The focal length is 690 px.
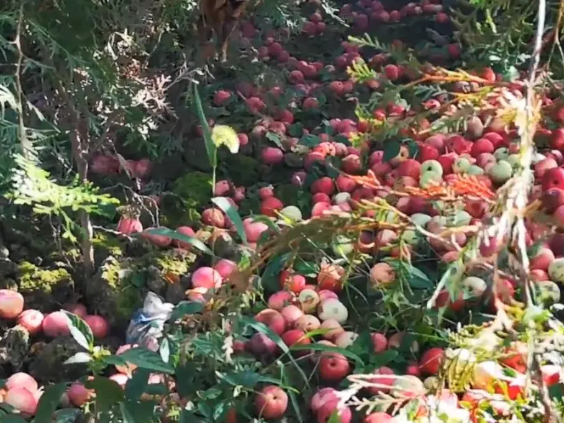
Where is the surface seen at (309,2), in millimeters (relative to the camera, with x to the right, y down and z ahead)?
(124, -940, 3082)

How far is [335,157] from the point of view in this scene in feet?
6.39

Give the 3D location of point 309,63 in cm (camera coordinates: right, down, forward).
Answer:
(11, -57, 265)

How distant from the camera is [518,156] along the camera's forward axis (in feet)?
1.94

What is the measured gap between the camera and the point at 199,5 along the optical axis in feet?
4.66

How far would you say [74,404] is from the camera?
1207 millimetres

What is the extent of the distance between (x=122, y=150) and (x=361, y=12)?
1.52 m

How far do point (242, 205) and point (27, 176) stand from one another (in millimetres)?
803

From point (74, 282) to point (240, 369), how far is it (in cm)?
50

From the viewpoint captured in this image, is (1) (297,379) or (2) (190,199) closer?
(1) (297,379)

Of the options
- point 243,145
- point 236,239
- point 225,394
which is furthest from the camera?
point 243,145

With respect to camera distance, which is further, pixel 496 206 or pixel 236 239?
pixel 236 239

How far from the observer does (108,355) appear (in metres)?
1.02

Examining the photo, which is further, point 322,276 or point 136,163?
point 136,163

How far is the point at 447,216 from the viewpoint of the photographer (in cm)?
154

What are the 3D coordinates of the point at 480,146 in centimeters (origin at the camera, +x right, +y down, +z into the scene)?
(54, -18, 186)

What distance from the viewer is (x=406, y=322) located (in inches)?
53.1

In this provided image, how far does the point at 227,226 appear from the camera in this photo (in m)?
1.71

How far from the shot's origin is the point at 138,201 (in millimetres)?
1648

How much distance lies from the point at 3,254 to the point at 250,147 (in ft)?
2.61

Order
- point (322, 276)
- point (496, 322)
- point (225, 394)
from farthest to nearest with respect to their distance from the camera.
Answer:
point (322, 276)
point (225, 394)
point (496, 322)

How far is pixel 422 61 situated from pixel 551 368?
162 centimetres

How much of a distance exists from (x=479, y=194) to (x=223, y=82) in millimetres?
1807
